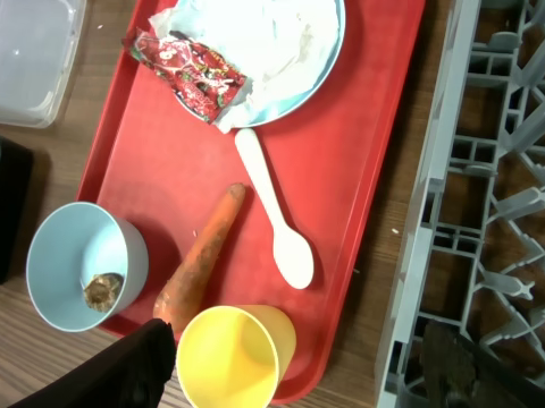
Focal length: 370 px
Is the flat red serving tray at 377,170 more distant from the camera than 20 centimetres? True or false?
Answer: True
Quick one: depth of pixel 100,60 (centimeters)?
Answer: 43.9 centimetres
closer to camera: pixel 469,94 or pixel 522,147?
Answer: Pixel 522,147
